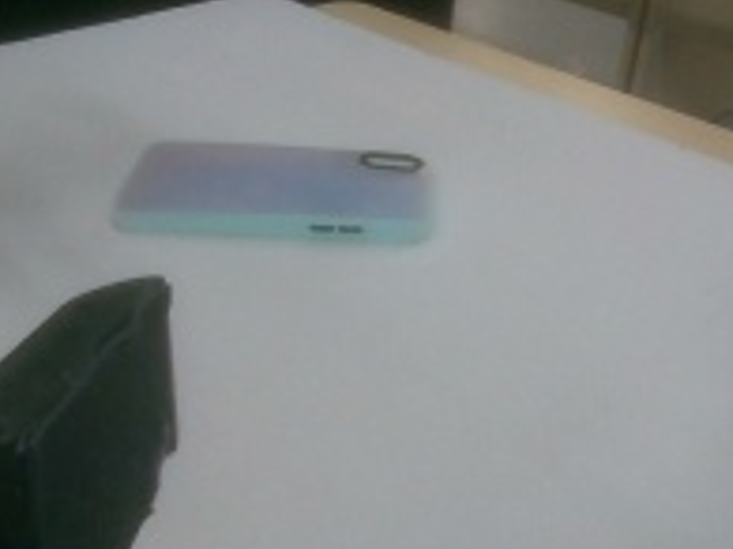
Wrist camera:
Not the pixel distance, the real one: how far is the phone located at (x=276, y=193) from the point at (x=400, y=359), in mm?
139 mm
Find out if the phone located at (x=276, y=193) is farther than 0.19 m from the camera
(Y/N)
Y
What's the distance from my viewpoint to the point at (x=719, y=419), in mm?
277 mm
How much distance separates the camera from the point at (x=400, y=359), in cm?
30.1 cm
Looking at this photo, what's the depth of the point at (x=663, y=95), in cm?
188.6 cm
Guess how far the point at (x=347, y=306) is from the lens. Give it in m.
0.328 m
